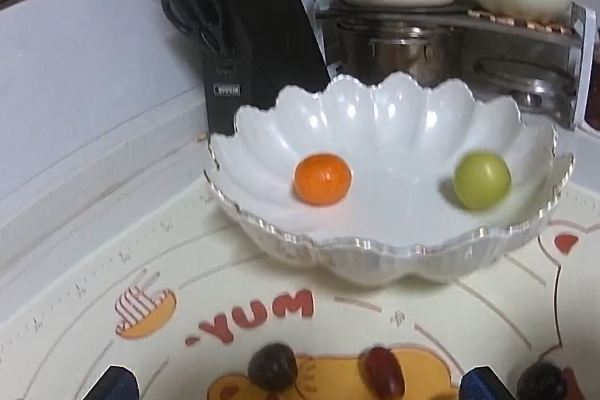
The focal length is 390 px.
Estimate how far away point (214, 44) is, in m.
0.382
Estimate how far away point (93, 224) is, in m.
0.372
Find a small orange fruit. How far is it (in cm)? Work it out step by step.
Pixel: (322, 177)
Edge pixels: (293, 179), (351, 179)
Size in pixels = 351 - 293 = 58 px
Real size: about 4.7 cm
Depth = focal length * real size / size in pixels = 390 * 4.7 / 58 = 31.6 cm
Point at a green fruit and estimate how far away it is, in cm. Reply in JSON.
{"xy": [481, 180], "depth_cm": 27.2}
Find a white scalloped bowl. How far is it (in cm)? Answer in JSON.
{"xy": [404, 137], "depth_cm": 38.1}
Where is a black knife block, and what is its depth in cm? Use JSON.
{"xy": [276, 51], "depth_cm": 40.2}
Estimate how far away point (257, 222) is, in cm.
21.1
